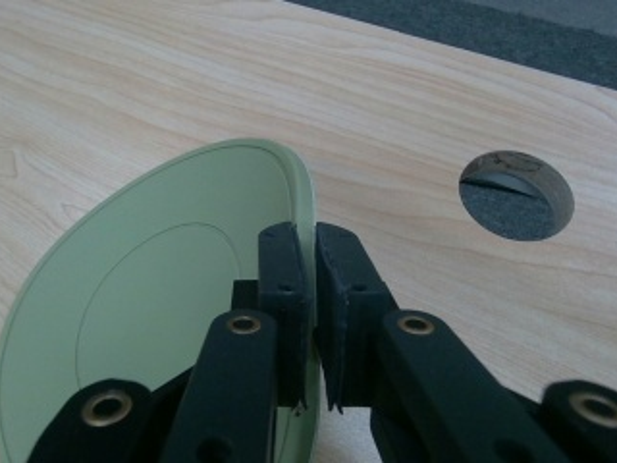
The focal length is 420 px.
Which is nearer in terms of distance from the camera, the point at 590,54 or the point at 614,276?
the point at 614,276

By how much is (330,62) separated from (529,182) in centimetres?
12.6

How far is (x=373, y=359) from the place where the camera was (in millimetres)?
78

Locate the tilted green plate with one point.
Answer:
(149, 298)

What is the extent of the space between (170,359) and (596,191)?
0.201 meters

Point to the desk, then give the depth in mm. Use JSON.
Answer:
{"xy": [53, 87], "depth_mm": 242}

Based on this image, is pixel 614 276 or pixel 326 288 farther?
pixel 614 276

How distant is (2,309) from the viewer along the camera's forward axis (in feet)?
0.583

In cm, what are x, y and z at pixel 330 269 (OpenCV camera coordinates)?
(0.4, 0.8, 8.7)

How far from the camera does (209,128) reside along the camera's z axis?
0.739 ft

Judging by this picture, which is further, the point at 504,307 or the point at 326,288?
the point at 504,307

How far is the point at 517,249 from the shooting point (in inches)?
7.58

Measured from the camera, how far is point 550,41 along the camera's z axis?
109.7 centimetres

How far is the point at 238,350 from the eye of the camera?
0.065m

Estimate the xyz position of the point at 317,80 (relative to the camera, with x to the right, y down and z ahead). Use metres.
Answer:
(0.004, -0.086, 0.241)

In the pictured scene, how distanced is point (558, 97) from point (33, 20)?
1.093 ft

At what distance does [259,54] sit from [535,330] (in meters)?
0.204

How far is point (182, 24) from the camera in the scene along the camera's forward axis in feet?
0.874

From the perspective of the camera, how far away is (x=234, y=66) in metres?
0.247
